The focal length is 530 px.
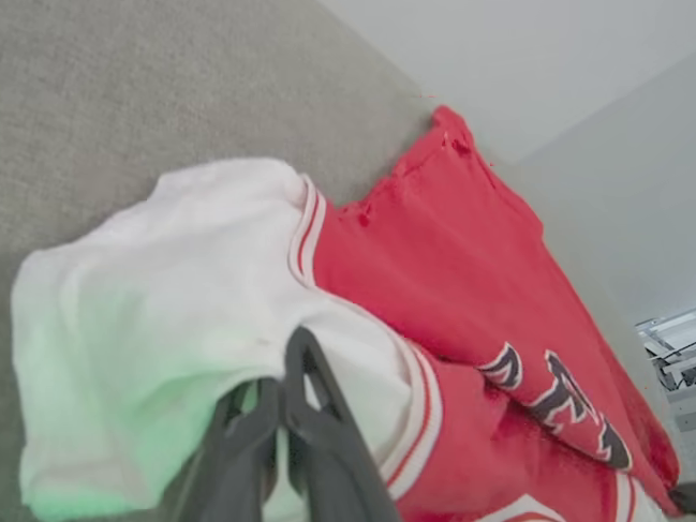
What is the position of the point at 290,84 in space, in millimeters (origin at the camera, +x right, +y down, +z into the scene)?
(-30, -90, 268)

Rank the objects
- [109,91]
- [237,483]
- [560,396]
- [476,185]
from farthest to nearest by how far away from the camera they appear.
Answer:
[476,185] > [560,396] > [109,91] > [237,483]

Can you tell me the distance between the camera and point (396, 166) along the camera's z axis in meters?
0.30

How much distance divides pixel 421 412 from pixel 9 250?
0.379 feet

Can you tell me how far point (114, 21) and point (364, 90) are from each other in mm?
165

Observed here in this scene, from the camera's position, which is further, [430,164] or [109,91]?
[430,164]

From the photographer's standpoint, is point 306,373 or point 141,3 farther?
point 141,3

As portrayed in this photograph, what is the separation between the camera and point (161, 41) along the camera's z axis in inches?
8.40

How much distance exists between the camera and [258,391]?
8.7 cm

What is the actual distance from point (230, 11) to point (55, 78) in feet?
0.40

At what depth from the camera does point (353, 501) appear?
2.67 inches

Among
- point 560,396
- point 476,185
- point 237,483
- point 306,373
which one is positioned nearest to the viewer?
point 237,483

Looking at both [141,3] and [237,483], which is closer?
[237,483]

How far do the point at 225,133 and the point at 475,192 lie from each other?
0.653 feet

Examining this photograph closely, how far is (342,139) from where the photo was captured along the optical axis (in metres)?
0.28

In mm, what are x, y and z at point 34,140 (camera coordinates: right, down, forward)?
(-96, -37, 151)

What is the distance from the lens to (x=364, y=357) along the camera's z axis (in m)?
0.12

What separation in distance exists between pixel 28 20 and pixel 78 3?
26 mm

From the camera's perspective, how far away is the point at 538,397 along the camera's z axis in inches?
10.40

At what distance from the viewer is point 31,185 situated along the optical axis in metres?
0.14

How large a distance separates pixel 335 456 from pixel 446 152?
0.30 metres

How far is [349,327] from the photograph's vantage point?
124 mm

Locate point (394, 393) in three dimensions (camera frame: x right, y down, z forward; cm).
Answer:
(1.0, 3.1, 12.4)
